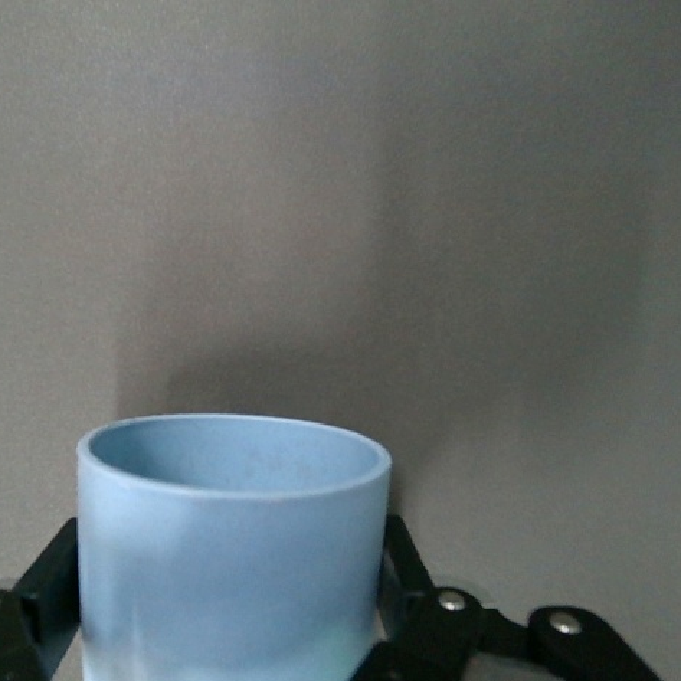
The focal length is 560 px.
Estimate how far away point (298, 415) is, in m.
0.17
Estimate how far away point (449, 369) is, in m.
0.17
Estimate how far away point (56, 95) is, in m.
0.17
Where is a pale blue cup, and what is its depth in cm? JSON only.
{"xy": [232, 529], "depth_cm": 10.8}
